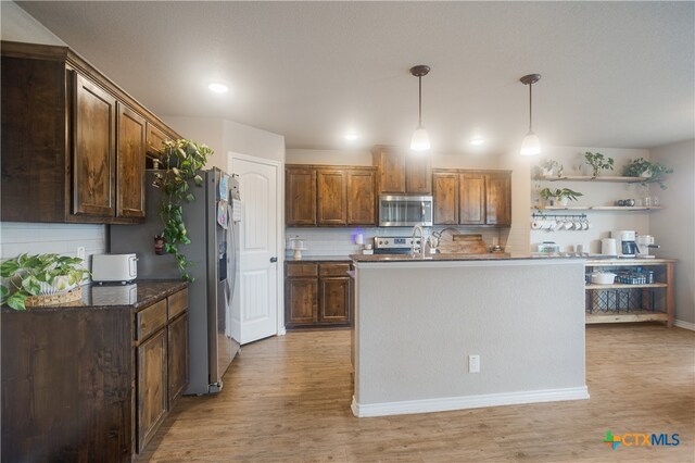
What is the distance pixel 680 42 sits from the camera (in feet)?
6.69

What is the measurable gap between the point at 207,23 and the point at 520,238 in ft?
15.2

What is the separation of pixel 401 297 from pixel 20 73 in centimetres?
249

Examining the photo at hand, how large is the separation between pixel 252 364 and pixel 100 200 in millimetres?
2008

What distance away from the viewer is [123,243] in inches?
97.1

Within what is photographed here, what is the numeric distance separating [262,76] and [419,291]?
2044 mm

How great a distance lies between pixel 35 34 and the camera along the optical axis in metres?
1.82

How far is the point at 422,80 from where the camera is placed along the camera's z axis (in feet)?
8.43

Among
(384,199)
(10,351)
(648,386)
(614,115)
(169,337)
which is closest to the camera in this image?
(10,351)

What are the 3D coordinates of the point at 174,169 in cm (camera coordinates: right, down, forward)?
(-131, -47, 242)

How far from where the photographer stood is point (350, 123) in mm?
3604

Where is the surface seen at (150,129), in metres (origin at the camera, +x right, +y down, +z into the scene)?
(-1.57, -0.81, 2.55)

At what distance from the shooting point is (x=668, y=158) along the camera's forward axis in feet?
14.9

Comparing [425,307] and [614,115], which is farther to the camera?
[614,115]

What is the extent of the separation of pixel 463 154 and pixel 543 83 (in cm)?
255

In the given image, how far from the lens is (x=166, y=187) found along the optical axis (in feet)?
7.97

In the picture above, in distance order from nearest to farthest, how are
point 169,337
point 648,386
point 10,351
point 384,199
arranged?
point 10,351 < point 169,337 < point 648,386 < point 384,199

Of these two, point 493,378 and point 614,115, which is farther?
point 614,115

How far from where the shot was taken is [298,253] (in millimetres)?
4496

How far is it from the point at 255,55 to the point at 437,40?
121 centimetres

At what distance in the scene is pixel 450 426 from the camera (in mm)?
2148

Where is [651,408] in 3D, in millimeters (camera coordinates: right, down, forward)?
(2236, 1300, 2355)
